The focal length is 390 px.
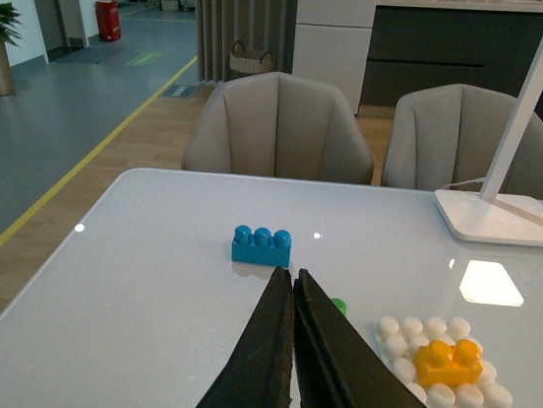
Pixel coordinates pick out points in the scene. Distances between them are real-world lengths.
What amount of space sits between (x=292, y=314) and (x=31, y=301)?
23.68 inches

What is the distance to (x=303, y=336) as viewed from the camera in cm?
8.2

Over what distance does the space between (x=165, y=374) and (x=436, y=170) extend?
814 mm

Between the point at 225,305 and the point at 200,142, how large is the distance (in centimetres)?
49.3

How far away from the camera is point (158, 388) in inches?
17.95

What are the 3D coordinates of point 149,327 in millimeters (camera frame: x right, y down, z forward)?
(-167, 168, 530)

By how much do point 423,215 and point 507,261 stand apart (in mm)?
169

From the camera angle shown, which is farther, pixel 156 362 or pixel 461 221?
pixel 461 221

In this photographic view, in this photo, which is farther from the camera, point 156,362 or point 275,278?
point 156,362

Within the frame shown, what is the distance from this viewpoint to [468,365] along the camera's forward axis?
1.453ft

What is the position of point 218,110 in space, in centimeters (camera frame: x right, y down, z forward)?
(-12.9, -22.7, 94.9)

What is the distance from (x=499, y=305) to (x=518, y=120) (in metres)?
0.348

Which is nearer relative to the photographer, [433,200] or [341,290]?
[341,290]

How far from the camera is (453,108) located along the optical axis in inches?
38.75

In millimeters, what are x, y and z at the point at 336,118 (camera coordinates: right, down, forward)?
(157, -206, 952)

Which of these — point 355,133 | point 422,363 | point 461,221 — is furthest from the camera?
point 355,133

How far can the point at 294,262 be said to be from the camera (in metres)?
0.662

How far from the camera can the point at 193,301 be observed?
1.893ft

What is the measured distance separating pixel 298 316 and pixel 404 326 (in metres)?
0.487

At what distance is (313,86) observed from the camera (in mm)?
955

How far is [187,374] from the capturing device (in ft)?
1.556

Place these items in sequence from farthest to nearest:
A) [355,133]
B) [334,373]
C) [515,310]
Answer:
[355,133]
[515,310]
[334,373]

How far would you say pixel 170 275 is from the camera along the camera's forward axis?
619 millimetres
